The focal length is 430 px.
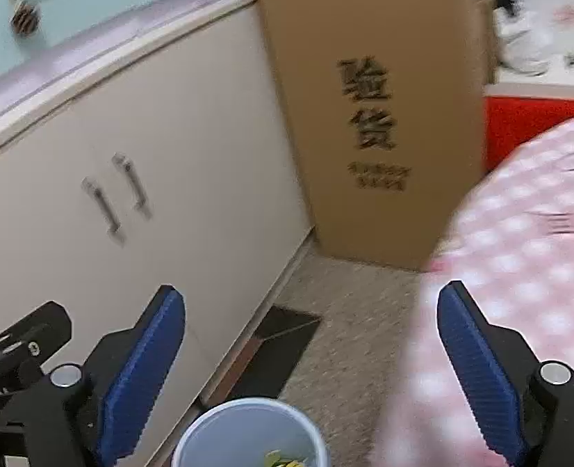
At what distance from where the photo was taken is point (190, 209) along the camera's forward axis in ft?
2.661

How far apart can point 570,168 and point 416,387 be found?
201 mm

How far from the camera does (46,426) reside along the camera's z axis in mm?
62

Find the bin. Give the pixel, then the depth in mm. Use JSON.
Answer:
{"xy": [204, 452], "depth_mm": 665}

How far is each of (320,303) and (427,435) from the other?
3.236 ft

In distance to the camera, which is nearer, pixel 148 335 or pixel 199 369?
pixel 148 335

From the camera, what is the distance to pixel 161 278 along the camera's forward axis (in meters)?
0.772

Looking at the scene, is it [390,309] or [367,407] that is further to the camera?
[390,309]

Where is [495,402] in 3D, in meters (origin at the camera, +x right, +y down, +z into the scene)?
(0.041, 0.035, 0.074)

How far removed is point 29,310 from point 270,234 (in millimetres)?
646

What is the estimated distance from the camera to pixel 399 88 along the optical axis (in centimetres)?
81.9

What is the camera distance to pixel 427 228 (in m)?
1.028

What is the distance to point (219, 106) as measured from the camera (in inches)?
32.54

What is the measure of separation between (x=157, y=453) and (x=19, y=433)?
901 mm

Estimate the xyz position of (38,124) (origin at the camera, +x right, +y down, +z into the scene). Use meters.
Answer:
(-0.347, -0.138, 0.508)

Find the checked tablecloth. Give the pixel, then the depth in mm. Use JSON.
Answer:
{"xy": [551, 306], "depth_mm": 183}

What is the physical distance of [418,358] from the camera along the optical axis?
0.186 meters

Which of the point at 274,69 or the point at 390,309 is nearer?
the point at 274,69

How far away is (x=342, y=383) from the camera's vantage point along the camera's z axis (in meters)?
0.938
